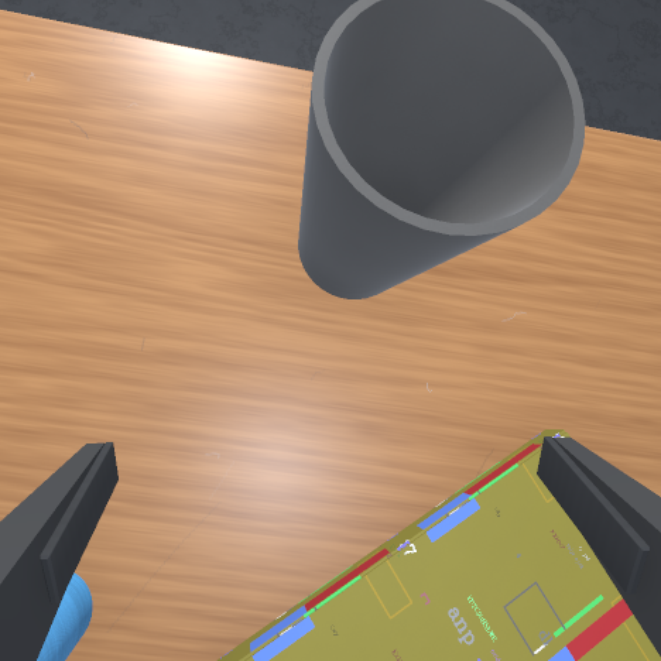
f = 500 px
Which of the spot at (565, 199) and the cup has the smaller distance to the fingertips?

cup

In this wrist-cam shot, is the spot at (427, 192) on the left or the right side of the fingers?

right

My hand camera: how far up or down to the spot at (427, 192) from my aim? (Unit: m) Digits only. Positive means up.

+0.050

Distance of the spot at (321, 310) from the gripper fingertips? (Unit: m) Digits only.

0.110

0.2 m forward along the gripper axis — would that still leave it short of the spot at (427, 192)?

No.

